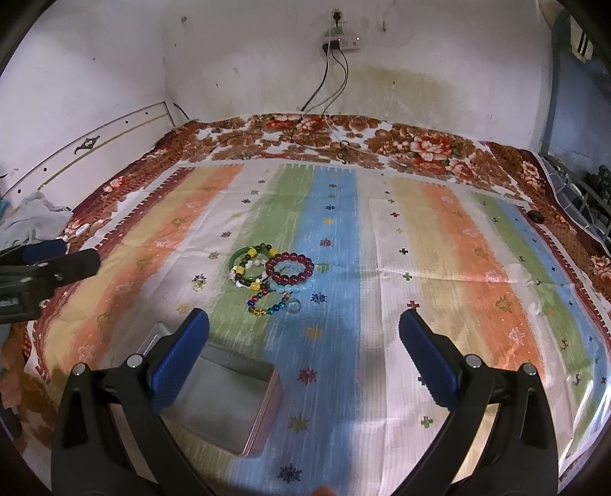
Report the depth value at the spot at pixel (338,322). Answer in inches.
11.6 in
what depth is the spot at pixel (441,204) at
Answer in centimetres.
54.0 cm
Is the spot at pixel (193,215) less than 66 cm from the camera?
Yep
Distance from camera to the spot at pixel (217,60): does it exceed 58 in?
Nope
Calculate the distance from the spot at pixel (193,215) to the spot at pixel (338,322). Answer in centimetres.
39.1 cm
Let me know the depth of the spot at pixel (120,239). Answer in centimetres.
42.7 cm
